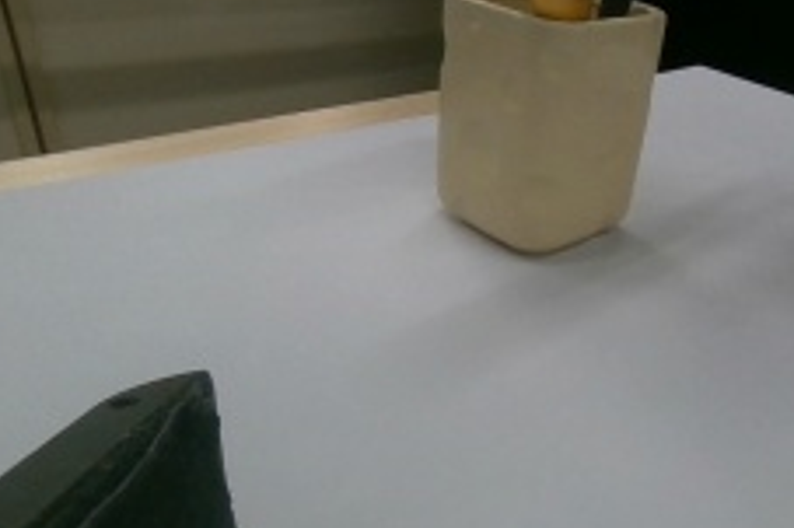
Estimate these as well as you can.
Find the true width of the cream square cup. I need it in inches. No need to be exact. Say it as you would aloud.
Four inches
